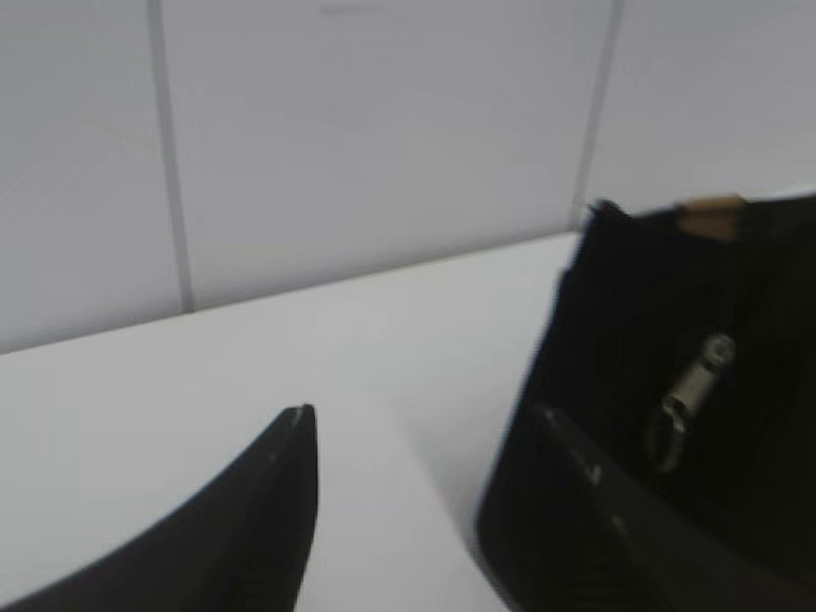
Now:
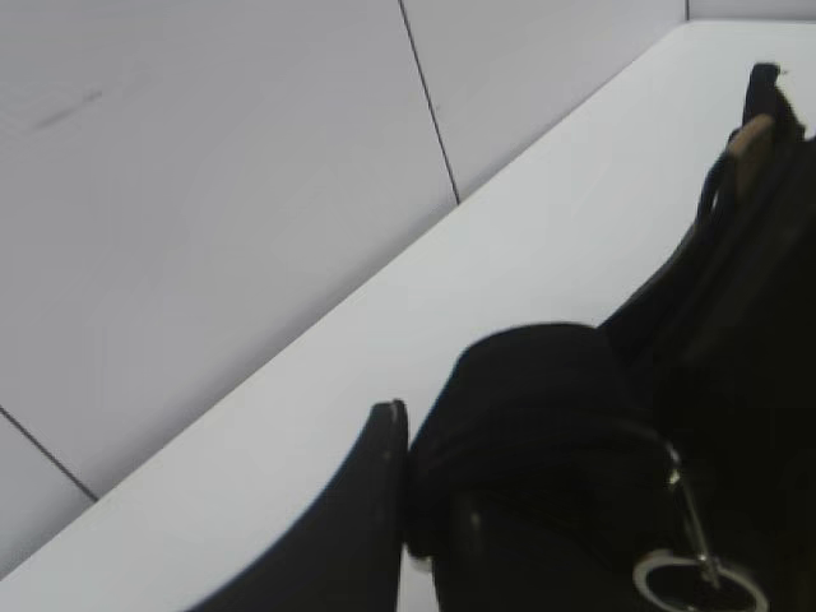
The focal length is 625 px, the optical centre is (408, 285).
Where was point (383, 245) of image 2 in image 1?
[496, 233]
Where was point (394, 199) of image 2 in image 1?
[523, 199]
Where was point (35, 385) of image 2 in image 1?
[200, 192]
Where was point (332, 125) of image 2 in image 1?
[505, 110]
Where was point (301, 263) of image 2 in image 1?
[429, 211]
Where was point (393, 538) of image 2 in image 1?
on the gripper
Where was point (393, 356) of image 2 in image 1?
[477, 308]
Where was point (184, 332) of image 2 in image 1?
[319, 215]
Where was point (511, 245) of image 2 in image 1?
hidden
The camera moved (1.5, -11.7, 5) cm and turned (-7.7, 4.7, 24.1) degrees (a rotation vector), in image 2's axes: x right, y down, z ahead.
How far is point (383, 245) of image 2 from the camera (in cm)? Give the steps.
Same point in image 1: (496, 233)
Lens distortion: small
Without the rotation = (496, 233) rotated by (7.7, -4.7, -24.1) degrees = (400, 128)
Shift in y = 128 - 245 = -117 px
Pixels from centre = 128 - 285 = -157 px
Depth = (focal length · move down - pixels from centre · move ahead) / shift = (625 · (-11.7) - (-157) · 5) / (-117) = (-7312.5 - (-785)) / (-117) = -6527.5 / (-117) = 55.8 cm
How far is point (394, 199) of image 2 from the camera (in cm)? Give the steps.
Same point in image 1: (523, 199)
Lens distortion: small
Without the rotation = (523, 199) rotated by (7.7, -4.7, -24.1) degrees = (411, 85)
Shift in y = 85 - 199 = -114 px
Pixels from centre = 85 - 285 = -200 px
Depth = (focal length · move down - pixels from centre · move ahead) / shift = (625 · (-11.7) - (-200) · 5) / (-114) = (-7312.5 - (-1000)) / (-114) = -6312.5 / (-114) = 55.4 cm
